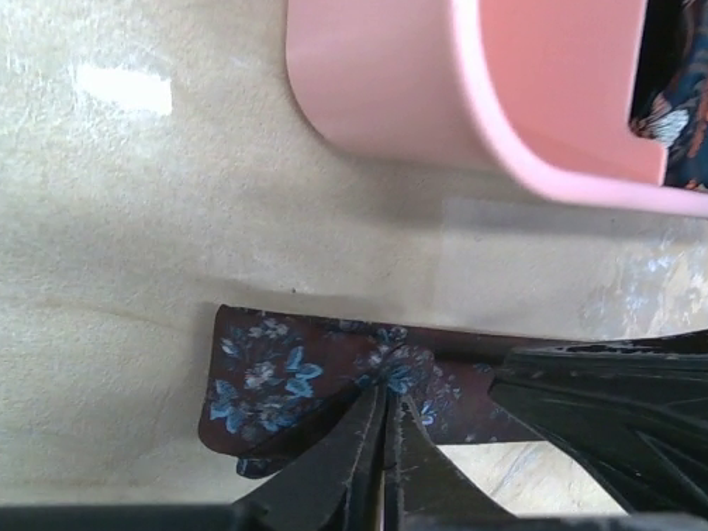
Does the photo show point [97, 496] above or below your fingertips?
below

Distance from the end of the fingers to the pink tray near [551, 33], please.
0.103 metres

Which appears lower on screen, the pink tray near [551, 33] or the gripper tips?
the gripper tips

